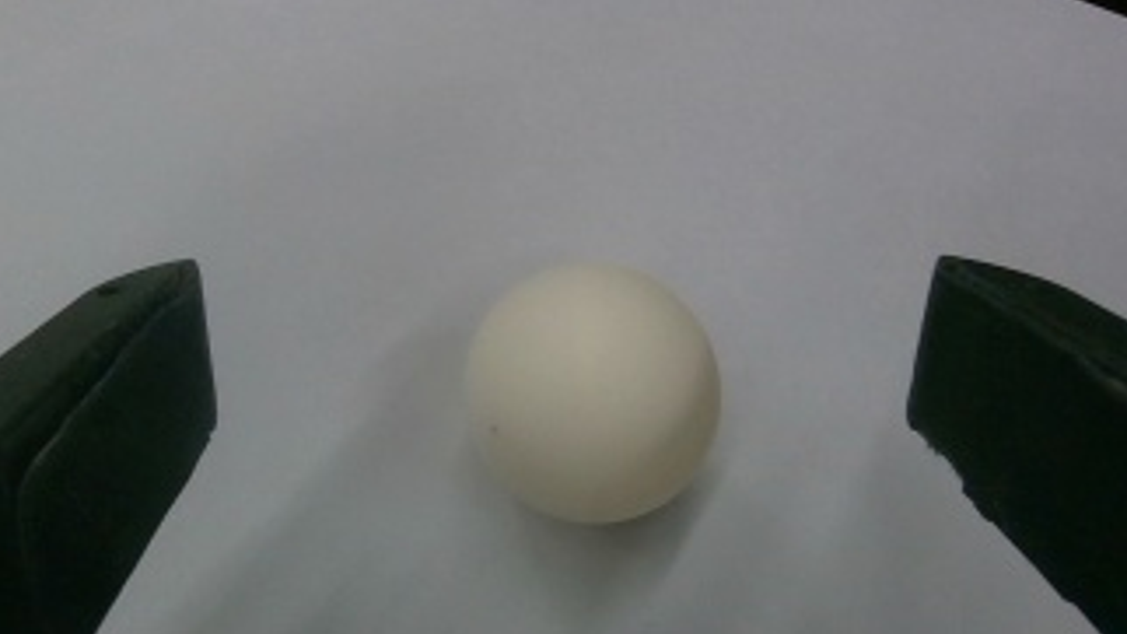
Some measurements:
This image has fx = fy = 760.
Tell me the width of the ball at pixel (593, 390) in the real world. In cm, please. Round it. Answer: 4 centimeters
